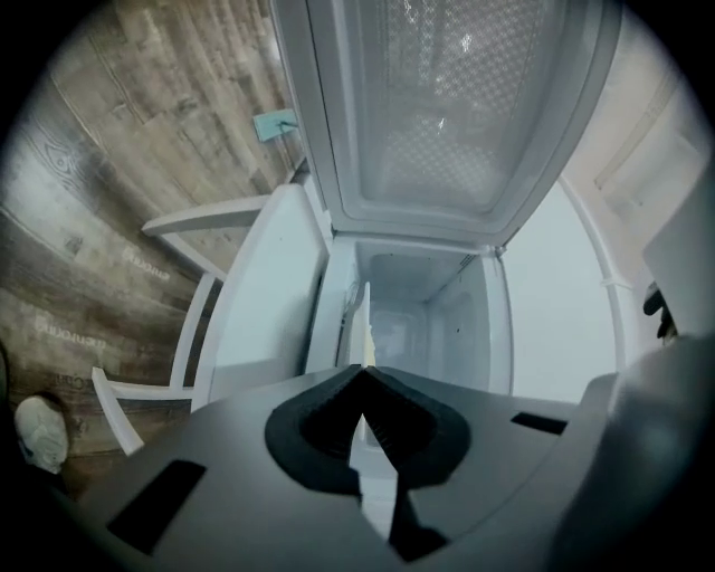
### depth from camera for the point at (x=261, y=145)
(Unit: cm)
53.4 centimeters.

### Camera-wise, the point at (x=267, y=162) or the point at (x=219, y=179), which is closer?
The point at (x=219, y=179).

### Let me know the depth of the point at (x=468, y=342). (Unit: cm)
21.8 centimeters.

